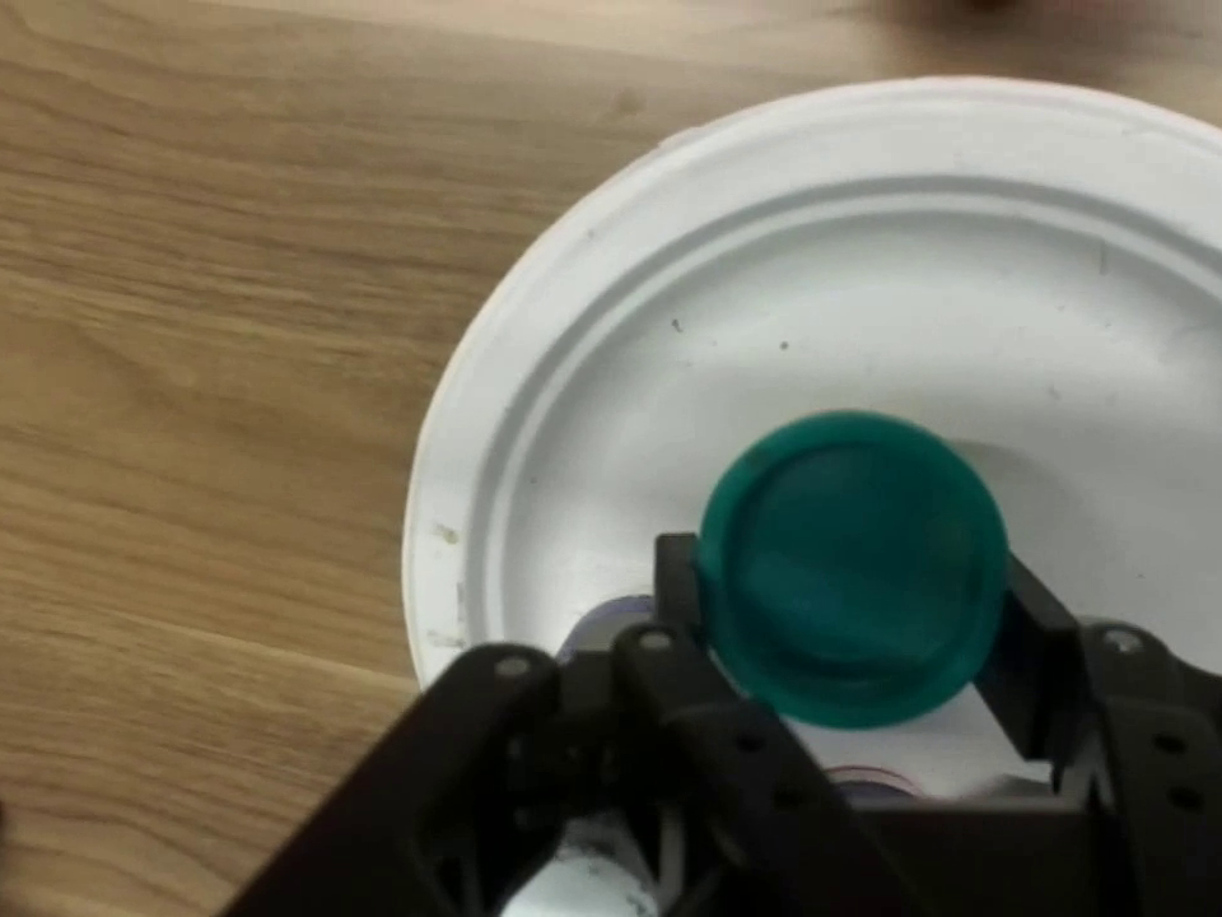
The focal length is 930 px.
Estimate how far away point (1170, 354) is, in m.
0.176
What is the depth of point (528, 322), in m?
0.185
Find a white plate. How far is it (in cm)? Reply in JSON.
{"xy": [1066, 331], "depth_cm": 17.9}
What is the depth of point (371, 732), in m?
0.246
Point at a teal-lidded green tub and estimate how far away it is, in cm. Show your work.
Location: (853, 575)
Edges: (810, 723), (892, 418)
Size in pixels = sqrt((892 - 810)^2 + (723 - 418)^2) = 316 px
Real size: about 5.2 cm
Depth = focal length * real size / size in pixels = 930 * 5.2 / 316 = 15.3 cm
